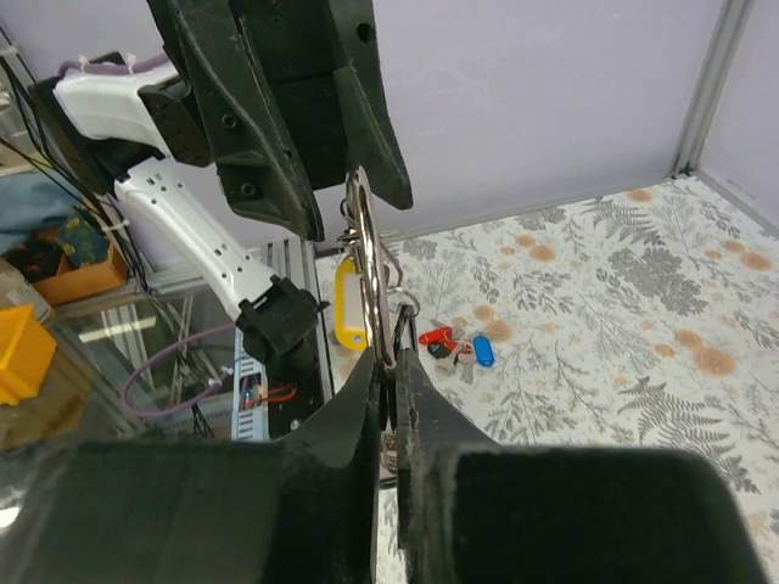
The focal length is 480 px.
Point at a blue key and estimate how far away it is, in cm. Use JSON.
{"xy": [482, 347], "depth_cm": 62.9}
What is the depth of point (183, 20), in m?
0.176
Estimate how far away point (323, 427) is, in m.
0.084
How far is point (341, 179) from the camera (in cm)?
23.7
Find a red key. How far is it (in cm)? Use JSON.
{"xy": [442, 333], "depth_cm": 65.4}
